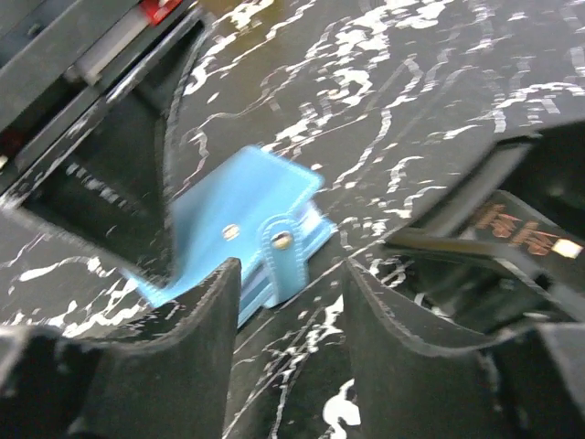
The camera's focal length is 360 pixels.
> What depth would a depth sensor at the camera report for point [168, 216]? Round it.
16 centimetres.
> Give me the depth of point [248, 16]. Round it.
33 centimetres.
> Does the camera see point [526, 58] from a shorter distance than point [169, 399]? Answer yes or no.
No.
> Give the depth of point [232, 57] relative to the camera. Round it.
30 centimetres.
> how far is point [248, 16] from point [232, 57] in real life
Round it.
6 centimetres.
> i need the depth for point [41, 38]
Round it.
10 centimetres.
